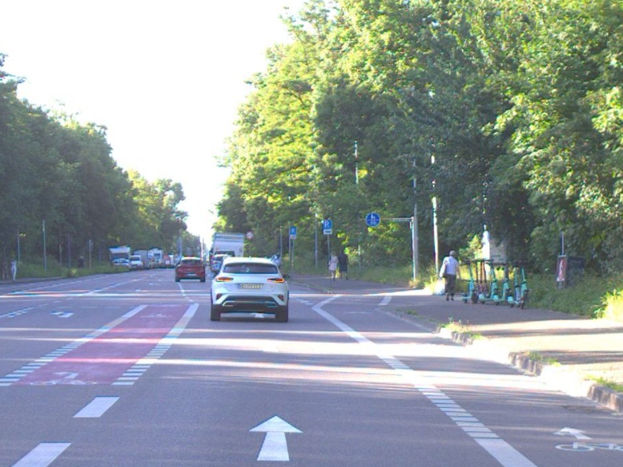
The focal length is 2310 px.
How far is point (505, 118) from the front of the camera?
220ft

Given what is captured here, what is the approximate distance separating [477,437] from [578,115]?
35.4m

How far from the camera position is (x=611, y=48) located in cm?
5518

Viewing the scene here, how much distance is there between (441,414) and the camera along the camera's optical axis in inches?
900

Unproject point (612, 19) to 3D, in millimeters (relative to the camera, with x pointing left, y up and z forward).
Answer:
(-7055, 4999, 54423)

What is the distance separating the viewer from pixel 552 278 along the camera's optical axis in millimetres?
63630

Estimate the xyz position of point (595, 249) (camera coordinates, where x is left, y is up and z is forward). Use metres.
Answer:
(-7.21, -0.40, 58.91)

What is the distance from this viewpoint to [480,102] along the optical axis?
222 feet

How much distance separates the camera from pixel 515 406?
24745mm

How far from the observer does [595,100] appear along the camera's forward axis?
5399cm

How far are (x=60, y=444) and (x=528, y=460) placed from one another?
12.1 ft

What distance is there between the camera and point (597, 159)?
51717 mm

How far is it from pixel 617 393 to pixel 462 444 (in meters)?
7.62

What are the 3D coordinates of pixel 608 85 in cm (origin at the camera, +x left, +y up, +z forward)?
(-697, 344, 5438)

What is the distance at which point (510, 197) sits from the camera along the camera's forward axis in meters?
67.9

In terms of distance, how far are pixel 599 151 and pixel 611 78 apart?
14.5ft
